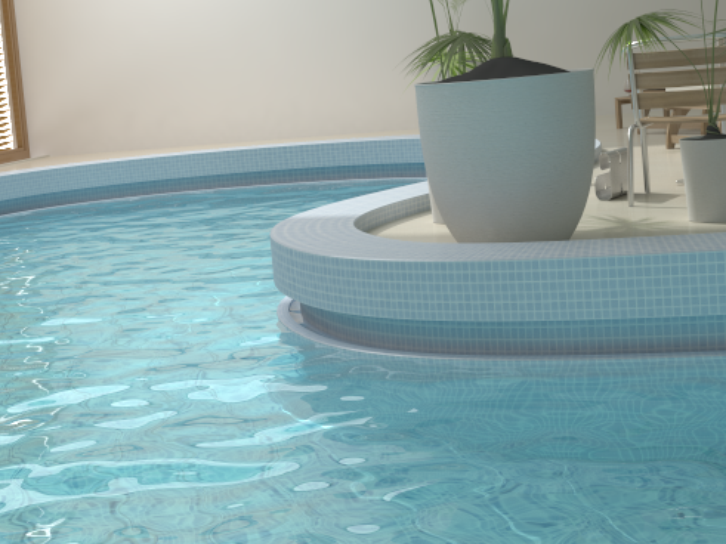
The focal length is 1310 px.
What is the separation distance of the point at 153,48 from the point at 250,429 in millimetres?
10598

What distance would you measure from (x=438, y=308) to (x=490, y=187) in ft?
1.95

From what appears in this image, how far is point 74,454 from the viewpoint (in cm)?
361

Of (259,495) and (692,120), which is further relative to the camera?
(692,120)

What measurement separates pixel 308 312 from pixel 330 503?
7.09ft

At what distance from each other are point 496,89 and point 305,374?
1226 mm

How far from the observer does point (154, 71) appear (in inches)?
544

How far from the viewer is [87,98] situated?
14.0 m

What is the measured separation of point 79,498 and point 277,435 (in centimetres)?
65

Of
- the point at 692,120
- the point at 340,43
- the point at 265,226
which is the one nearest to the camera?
the point at 692,120

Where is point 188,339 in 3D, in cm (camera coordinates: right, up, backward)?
(-68, -26, -507)

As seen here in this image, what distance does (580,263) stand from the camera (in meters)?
4.24

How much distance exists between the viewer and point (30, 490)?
332cm

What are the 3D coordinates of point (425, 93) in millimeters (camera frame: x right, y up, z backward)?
(227, 658, -4864)

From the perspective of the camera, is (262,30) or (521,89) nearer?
(521,89)

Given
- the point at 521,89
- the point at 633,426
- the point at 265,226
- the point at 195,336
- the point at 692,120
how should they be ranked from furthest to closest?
the point at 265,226, the point at 692,120, the point at 195,336, the point at 521,89, the point at 633,426

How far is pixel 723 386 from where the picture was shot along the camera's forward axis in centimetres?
388

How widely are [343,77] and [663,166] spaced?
627cm

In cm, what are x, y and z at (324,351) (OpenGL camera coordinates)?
(-14, -28, -469)

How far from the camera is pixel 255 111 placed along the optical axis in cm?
1369

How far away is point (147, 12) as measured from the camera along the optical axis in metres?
13.7

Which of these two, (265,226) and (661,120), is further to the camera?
(265,226)

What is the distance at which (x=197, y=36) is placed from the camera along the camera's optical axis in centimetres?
1367
